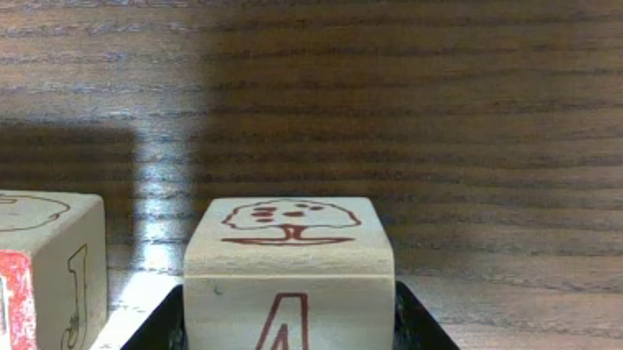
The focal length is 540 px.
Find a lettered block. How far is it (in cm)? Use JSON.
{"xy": [288, 260], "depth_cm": 7.8}
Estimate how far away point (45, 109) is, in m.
0.10
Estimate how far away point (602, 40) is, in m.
0.10
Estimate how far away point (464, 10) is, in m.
0.10
